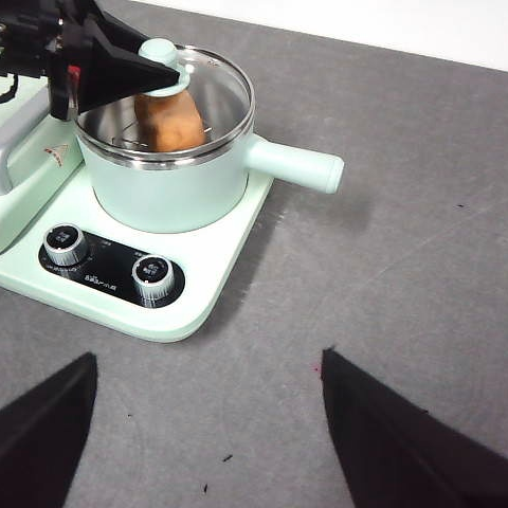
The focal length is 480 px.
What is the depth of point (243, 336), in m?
0.429
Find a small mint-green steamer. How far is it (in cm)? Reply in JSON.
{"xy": [169, 191], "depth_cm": 38.7}
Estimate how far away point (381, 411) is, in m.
0.089
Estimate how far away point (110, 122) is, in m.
0.438
